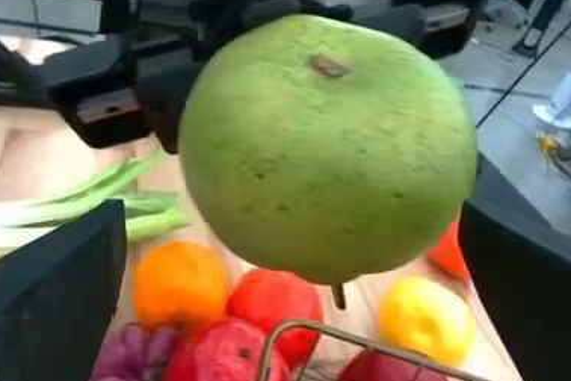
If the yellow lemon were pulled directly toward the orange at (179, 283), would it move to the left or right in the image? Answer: left
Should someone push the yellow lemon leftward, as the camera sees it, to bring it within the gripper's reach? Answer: yes
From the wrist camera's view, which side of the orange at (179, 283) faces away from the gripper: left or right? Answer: left
